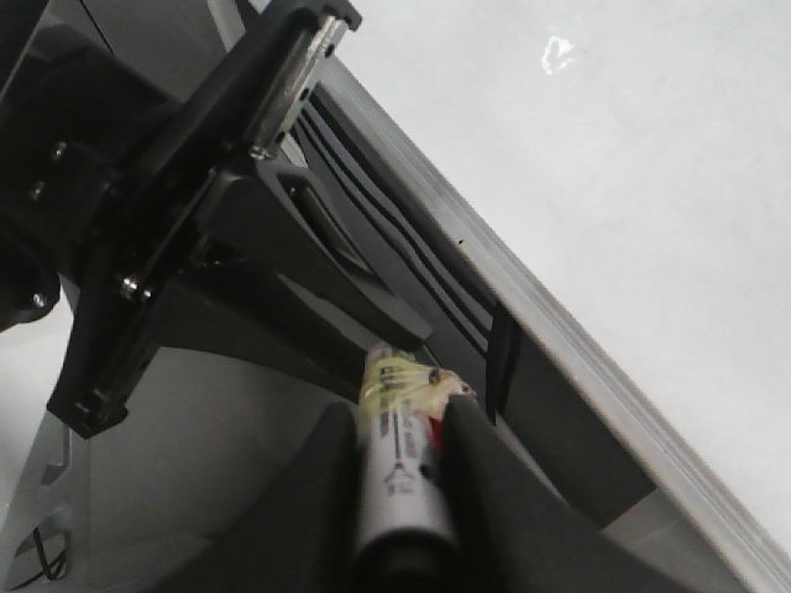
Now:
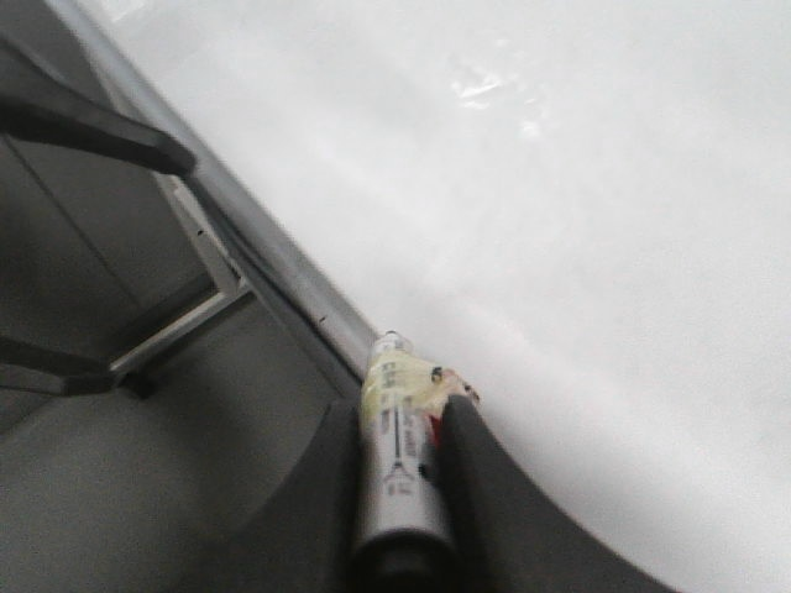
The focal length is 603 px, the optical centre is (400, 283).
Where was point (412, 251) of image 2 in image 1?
[566, 175]
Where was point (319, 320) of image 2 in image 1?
[456, 240]
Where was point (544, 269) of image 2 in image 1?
[720, 201]
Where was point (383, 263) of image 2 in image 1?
[532, 186]
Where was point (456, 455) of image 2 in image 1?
on the gripper
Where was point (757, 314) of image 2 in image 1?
out of view
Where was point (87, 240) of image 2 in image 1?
hidden
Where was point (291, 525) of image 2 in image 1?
on the gripper
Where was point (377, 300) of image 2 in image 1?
[520, 224]
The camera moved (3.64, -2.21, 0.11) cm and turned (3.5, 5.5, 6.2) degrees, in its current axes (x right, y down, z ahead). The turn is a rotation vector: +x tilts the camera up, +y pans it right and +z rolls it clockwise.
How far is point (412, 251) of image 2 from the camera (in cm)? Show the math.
Match in image 1: (566, 175)
Lens distortion: small
Without the rotation = (566, 175) rotated by (-3.5, -5.5, -6.2) degrees = (494, 201)
Disparity in x = 494 - 412 = 82 px
Pixels from centre = 494 - 400 = 94 px
Depth = (focal length × move right - pixels from centre × move ahead) / disparity = (603 × 3.64 - 94 × 0.11) / 82 = (2194.92 - 10.34) / 82 = 2184.58 / 82 = 26.6 cm
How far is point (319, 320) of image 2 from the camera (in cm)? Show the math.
Match in image 1: (456, 240)
Lens distortion: small
Without the rotation = (456, 240) rotated by (-3.5, -5.5, -6.2) degrees = (395, 274)
Disparity in x = 395 - 319 = 76 px
Pixels from centre = 395 - 400 = -5 px
Depth = (focal length × move right - pixels from centre × move ahead) / disparity = (603 × 3.64 - (-5) × 0.11) / 76 = (2194.92 - (-0.55)) / 76 = 2195.47 / 76 = 28.9 cm
